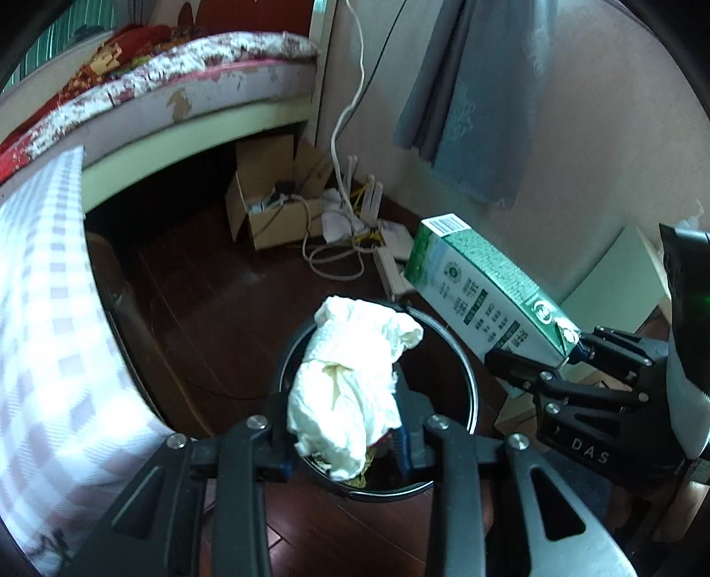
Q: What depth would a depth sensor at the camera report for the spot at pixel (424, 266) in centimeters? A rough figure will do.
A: Roughly 19 centimeters from the viewpoint.
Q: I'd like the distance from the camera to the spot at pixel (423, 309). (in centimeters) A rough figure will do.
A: The depth is 65 centimeters.
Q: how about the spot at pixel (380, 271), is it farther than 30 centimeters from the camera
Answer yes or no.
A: yes
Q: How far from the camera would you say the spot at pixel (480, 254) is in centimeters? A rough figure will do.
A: About 15 centimeters from the camera.
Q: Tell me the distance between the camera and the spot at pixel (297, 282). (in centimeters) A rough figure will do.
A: Maybe 66 centimeters.
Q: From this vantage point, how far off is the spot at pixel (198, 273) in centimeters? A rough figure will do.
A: Around 63 centimeters.
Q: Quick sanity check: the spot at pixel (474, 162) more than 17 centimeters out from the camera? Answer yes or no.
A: yes
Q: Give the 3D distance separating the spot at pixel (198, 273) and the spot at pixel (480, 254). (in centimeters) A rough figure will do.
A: Best guess: 67 centimeters.
